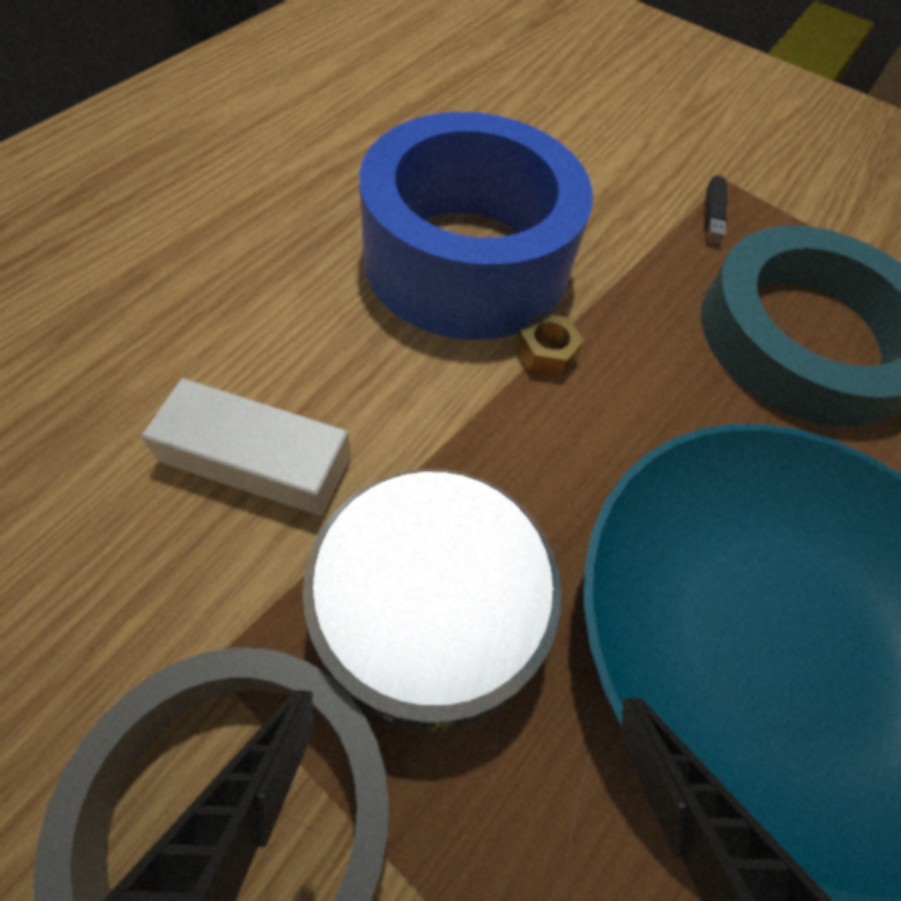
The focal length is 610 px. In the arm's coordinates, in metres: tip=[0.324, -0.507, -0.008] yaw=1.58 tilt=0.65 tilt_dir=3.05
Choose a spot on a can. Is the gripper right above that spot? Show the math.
Can: pixel (431, 599)
Spot straight below the gripper: (441, 748)
Offset right in the picture ≈ -0.007 m
Offset up in the picture ≈ 0.039 m
Picture right, in the arm's axes = (cos(yaw), sin(yaw)) = (cos(1.58), sin(1.58)) = (-0.009, 1.000)
Picture up, in the arm's axes = (-sin(yaw), cos(yaw)) = (-1.000, -0.009)
Move = offset right × picture right + offset up × picture up = -0.007 × (-0.009, 1.000) + 0.039 × (-1.000, -0.009) = (-0.039, -0.007) m
New position = tip + move = (0.324, -0.507) + (-0.039, -0.007) = (0.285, -0.514) m
Length of the move = √((-0.039)² + (-0.007)²) = 0.040 m
Lined up (within 0.02 m)? 0.040 ≥ 0.02, so no
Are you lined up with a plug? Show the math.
Plug: pixel (716, 209)
Spot straight below the gripper: (441, 748)
Offset right in the picture ≈ 0.146 m
Offset up in the picture ≈ 0.276 m
Picture right, in the arm's axes = (cos(yaw), sin(yaw)) = (cos(1.58), sin(1.58)) = (-0.009, 1.000)
Picture up, in the arm's axes = (-sin(yaw), cos(yaw)) = (-1.000, -0.009)
Move = offset right × picture right + offset up × picture up = 0.146 × (-0.009, 1.000) + 0.276 × (-1.000, -0.009) = (-0.277, 0.144) m
New position = tip + move = (0.324, -0.507) + (-0.277, 0.144) = (0.047, -0.363) m
Length of the move = √((-0.277)² + 0.144²) = 0.312 m
Lined up (within 0.02 m)? 0.312 ≥ 0.02, so no
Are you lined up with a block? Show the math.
Block: pixel (250, 446)
Spot straight below the gripper: (441, 748)
Offset right in the picture ≈ -0.078 m
Offset up in the picture ≈ 0.100 m
Picture right, in the arm's axes = (cos(yaw), sin(yaw)) = (cos(1.58), sin(1.58)) = (-0.009, 1.000)
Picture up, in the arm's axes = (-sin(yaw), cos(yaw)) = (-1.000, -0.009)
Move = offset right × picture right + offset up × picture up = -0.078 × (-0.009, 1.000) + 0.100 × (-1.000, -0.009) = (-0.099, -0.079) m
New position = tip + move = (0.324, -0.507) + (-0.099, -0.079) = (0.225, -0.586) m
Length of the move = √((-0.099)² + (-0.079)²) = 0.127 m
Lined up (within 0.02 m)? 0.127 ≥ 0.02, so no
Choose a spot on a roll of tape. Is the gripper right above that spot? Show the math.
Roll of tape: pixel (147, 716)
Spot straight below the gripper: (441, 748)
Offset right in the picture ≈ -0.091 m
Offset up in the picture ≈ 0.004 m
Picture right, in the arm's axes = (cos(yaw), sin(yaw)) = (cos(1.58), sin(1.58)) = (-0.009, 1.000)
Picture up, in the arm's axes = (-sin(yaw), cos(yaw)) = (-1.000, -0.009)
Move = offset right × picture right + offset up × picture up = -0.091 × (-0.009, 1.000) + 0.004 × (-1.000, -0.009) = (-0.003, -0.091) m
New position = tip + move = (0.324, -0.507) + (-0.003, -0.091) = (0.321, -0.598) m
Length of the move = √((-0.003)² + (-0.091)²) = 0.091 m
Lined up (within 0.02 m)? 0.091 ≥ 0.02, so no
